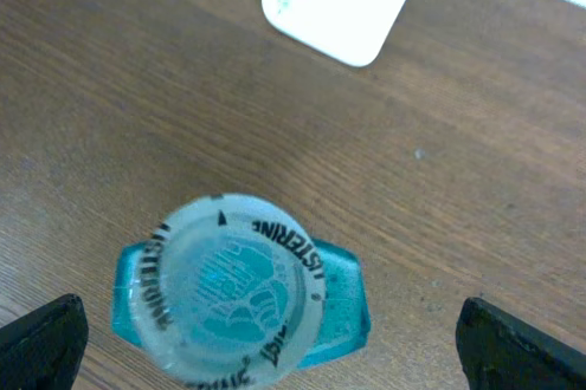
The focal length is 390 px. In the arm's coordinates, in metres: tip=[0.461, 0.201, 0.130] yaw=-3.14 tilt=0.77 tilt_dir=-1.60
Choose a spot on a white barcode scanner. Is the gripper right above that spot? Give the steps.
White barcode scanner: at (333, 4)
Where the gripper would land: (269, 316)
Gap right in the image ≈ 0.040 m
Gap up in the image ≈ 0.183 m
Image right, in the arm's axes = (cos(yaw), sin(yaw)) = (cos(-3.14), sin(-3.14)) = (-1.000, -0.002)
Image up, in the arm's axes = (-sin(yaw), cos(yaw)) = (0.002, -1.000)
Move = gap right · image right + gap up · image up = 0.040 · (-1.000, -0.002) + 0.183 · (0.002, -1.000) = (-0.040, -0.183) m
New position = tip + move = (0.461, 0.201) + (-0.040, -0.183) = (0.421, 0.018) m
Distance to move = √((-0.040)² + (-0.183)²) = 0.187 m
Lined up (within 0.02 m)? 0.187 ≥ 0.02, so no
